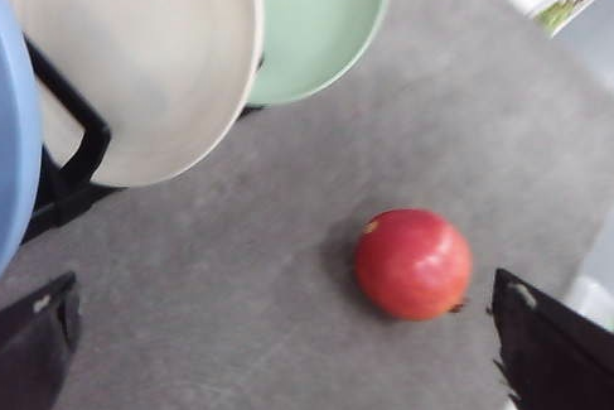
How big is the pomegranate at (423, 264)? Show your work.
True size ≈ 8.2 cm
Endpoints: (356, 264), (470, 264)
Apparent size = 470 - 356 = 114 px
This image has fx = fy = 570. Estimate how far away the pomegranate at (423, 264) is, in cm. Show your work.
Depth = focal length × true size / apparent size = 570 × 8.2 / 114 = 41.0 cm
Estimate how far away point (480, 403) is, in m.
0.43
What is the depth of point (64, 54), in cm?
38.7
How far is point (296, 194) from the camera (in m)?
0.47
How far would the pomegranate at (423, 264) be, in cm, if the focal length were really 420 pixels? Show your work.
Depth = focal length × true size / apparent size = 420 × 8.2 / 114 = 30.2 cm
